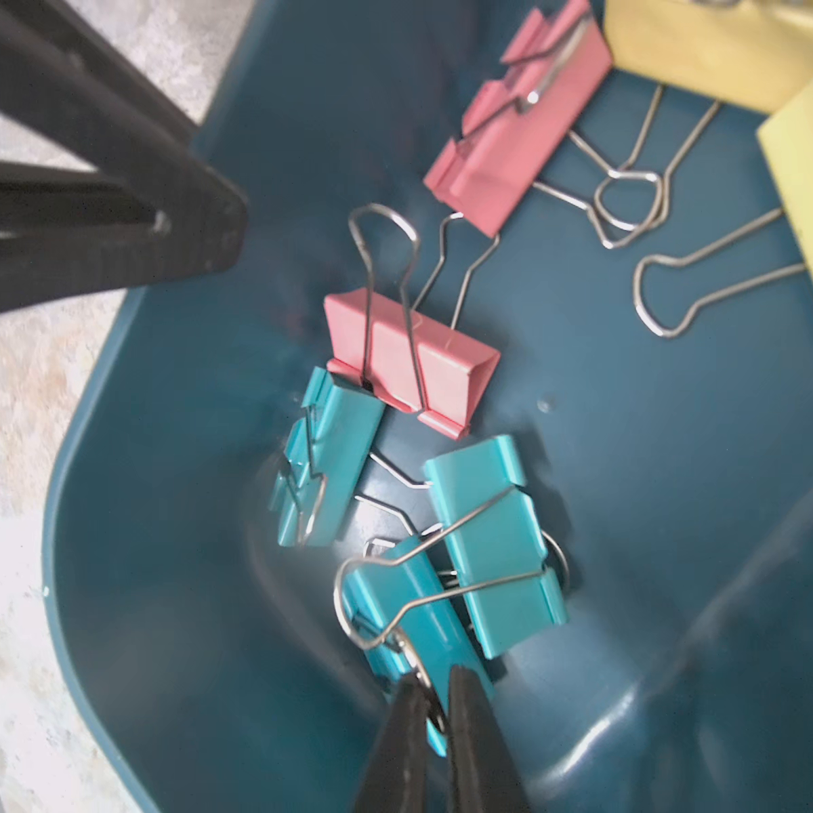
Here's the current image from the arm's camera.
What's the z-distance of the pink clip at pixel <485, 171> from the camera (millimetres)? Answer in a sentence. From the viewpoint of this photo, the pink clip at pixel <485, 171> is 120mm away.
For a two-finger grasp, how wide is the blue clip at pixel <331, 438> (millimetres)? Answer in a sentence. The width of the blue clip at pixel <331, 438> is 27mm.
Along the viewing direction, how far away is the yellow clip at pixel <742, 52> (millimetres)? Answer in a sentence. From the viewpoint of this photo, the yellow clip at pixel <742, 52> is 100mm away.
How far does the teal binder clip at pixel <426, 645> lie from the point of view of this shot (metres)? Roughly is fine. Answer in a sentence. Looking through the camera, the teal binder clip at pixel <426, 645> is about 0.13m away.
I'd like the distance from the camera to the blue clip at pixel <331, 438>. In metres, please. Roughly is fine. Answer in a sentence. From where the picture was taken, the blue clip at pixel <331, 438> is about 0.14m away.
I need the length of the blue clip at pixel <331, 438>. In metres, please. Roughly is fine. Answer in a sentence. The longest visible dimension of the blue clip at pixel <331, 438> is 0.05m.
